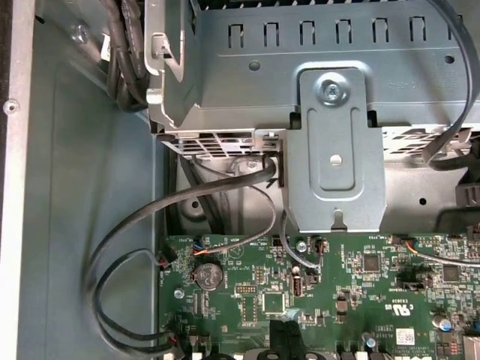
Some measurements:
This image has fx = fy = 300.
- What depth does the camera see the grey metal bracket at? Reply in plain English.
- 15.0 centimeters or so.
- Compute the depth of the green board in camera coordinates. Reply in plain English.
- Roughly 22.2 centimeters.
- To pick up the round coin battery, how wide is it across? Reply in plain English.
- Roughly 2.2 centimeters.
